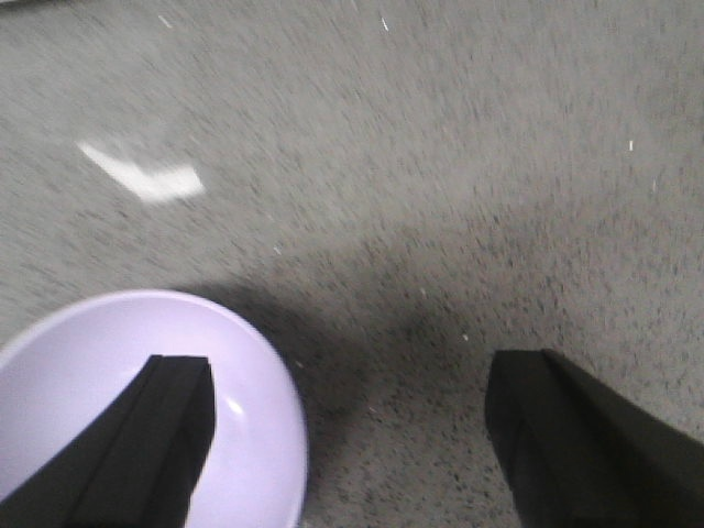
<question>Estimate depth: the point at (x=54, y=330).</question>
<answer>22.4 centimetres</answer>
<question>How much depth separates the point at (x=344, y=462) from the point at (x=430, y=149)?</question>
<answer>5.6 centimetres</answer>
<question>From this vantage point, how far off is the point at (x=613, y=268)?</question>
<answer>29.5 centimetres</answer>
<question>Which object has the greater depth, the point at (x=570, y=72) or the point at (x=320, y=293)?</question>
<answer>the point at (x=570, y=72)</answer>
<question>Camera-to-point at (x=361, y=370) range?</question>
<answer>27.5 centimetres</answer>
